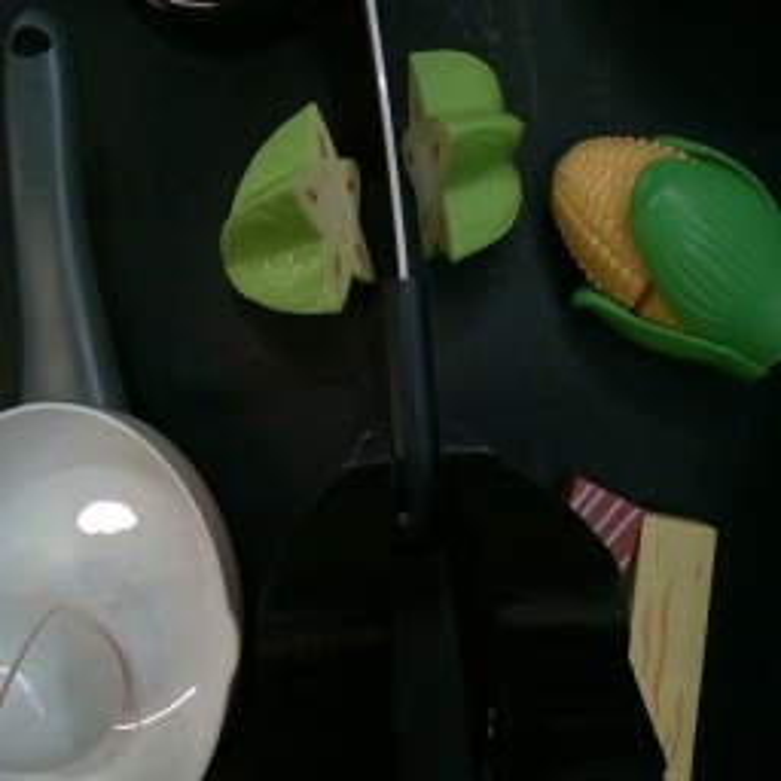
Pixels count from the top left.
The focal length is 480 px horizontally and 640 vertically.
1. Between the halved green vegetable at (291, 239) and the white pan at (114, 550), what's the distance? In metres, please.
0.106m or so.
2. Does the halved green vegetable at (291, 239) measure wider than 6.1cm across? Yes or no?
No.
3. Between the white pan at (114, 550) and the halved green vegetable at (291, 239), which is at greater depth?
The white pan, I'd say.
